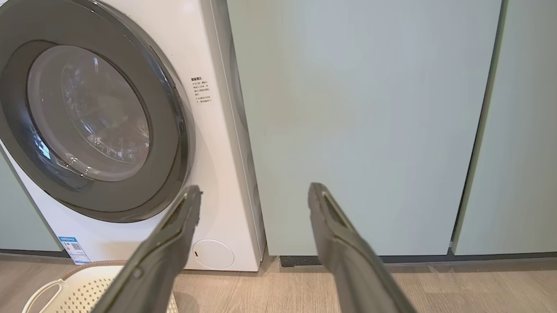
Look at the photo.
* **farther from camera (the point at <228, 295> vs the point at <197, 144>):** The point at <228, 295>.
* **true distance the point at <223, 18> to the point at <491, 154>:** 53.5 centimeters.
* **distance from camera to the point at <277, 288>:** 67.6 centimeters.
* **closest between the point at <20, 215> and the point at <223, 18>:** The point at <223, 18>.
* **the point at <114, 6> depth:** 40.9 centimeters.
* **Distance (the point at <20, 215>, the point at <114, 6>):** 69.7 centimeters.
* **the point at <491, 154> depth (from camera):** 51.0 centimeters.
